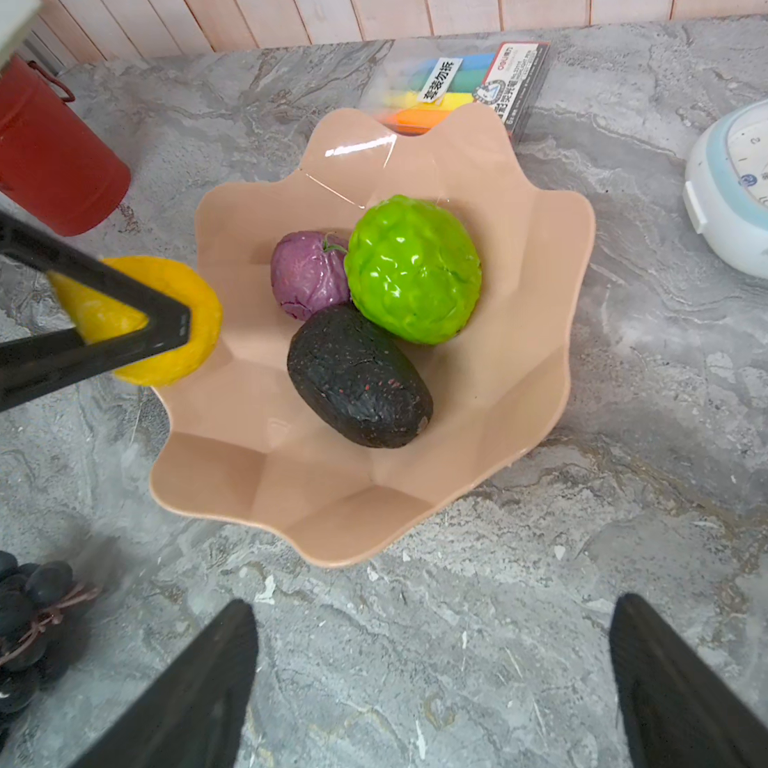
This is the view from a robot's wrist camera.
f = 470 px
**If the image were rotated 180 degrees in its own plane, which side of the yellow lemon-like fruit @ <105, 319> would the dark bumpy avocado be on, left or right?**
left

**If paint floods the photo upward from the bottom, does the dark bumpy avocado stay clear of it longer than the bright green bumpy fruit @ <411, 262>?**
no

